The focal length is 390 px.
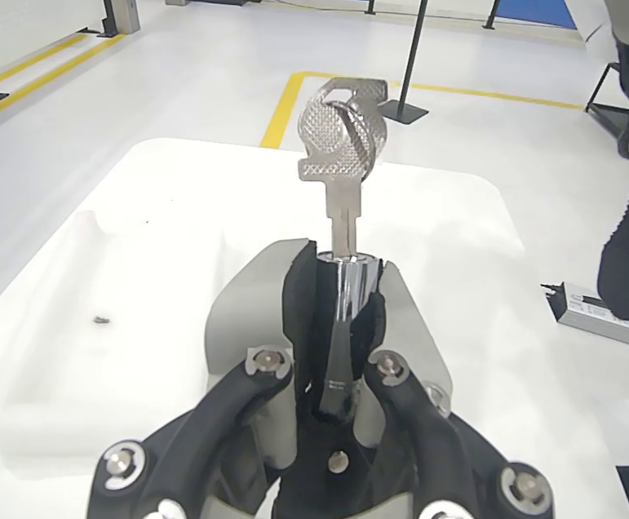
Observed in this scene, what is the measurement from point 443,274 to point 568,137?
252.0cm

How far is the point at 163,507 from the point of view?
0.06 meters

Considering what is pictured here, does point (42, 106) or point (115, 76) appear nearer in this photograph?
point (42, 106)

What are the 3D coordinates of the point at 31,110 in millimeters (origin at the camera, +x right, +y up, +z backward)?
(-1605, 847, -2145)

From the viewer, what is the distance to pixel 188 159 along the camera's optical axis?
0.62 m

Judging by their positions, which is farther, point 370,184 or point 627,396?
point 627,396

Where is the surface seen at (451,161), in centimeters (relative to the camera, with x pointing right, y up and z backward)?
(71.7, 51.0, -206.2)

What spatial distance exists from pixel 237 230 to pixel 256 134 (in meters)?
1.74

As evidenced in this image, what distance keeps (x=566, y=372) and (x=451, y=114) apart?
8.153ft

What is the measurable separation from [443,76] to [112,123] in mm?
2416

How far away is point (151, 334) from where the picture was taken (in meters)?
0.36

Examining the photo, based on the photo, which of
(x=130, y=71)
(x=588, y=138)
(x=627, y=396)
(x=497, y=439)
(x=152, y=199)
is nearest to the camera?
(x=497, y=439)

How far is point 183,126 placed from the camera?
6.943 ft

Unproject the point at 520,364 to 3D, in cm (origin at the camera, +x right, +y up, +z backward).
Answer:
(20.5, -10.5, -38.5)

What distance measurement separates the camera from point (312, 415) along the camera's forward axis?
0.361 feet

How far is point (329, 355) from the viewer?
106 millimetres

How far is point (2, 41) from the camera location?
2247 mm

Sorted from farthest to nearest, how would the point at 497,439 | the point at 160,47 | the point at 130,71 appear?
the point at 160,47
the point at 130,71
the point at 497,439

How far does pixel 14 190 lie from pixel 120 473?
1957mm

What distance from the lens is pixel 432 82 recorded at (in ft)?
9.75

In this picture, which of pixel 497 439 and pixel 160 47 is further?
pixel 160 47

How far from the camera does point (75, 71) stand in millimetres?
2640

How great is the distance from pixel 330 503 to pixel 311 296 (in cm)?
5.6
